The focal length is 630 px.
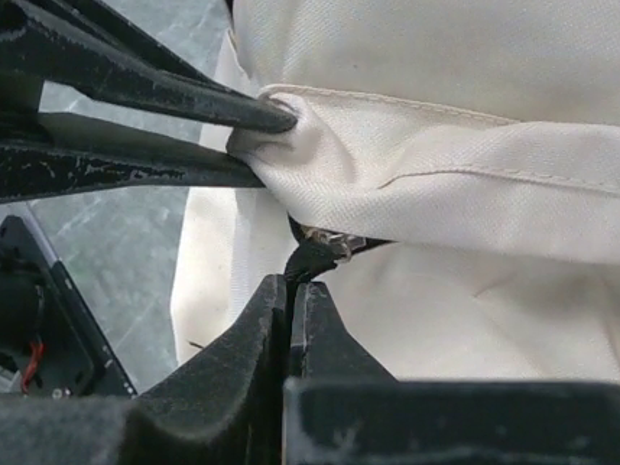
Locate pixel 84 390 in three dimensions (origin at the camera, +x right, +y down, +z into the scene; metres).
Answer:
(-0.168, 0.118, 0.474)

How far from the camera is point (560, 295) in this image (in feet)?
0.59

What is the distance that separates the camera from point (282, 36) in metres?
0.19

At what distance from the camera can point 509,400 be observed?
36mm

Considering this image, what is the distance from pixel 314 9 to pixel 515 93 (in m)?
0.06

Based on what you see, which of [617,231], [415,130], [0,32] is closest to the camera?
[0,32]

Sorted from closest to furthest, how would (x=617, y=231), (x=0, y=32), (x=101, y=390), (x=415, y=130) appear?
1. (x=0, y=32)
2. (x=617, y=231)
3. (x=415, y=130)
4. (x=101, y=390)

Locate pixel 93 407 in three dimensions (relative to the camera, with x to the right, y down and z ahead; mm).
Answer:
(-12, 10, 37)

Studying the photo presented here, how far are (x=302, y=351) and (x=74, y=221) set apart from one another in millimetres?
476

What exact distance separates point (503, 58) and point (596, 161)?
0.123ft

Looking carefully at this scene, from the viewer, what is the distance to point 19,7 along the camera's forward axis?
13.0cm

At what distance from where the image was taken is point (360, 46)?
7.11 inches

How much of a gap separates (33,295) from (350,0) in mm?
419

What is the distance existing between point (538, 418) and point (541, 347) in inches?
6.45

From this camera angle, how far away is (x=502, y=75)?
0.17 m

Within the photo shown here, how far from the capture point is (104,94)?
14.8 cm

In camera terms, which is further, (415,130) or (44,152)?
(415,130)

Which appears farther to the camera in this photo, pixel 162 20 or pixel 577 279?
pixel 162 20

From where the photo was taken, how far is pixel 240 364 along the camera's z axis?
0.09m

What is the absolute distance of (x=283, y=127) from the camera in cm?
17.4

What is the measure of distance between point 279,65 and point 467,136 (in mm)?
64

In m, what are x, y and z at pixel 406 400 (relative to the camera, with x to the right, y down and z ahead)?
(0.006, 0.010, 0.036)

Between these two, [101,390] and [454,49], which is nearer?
[454,49]
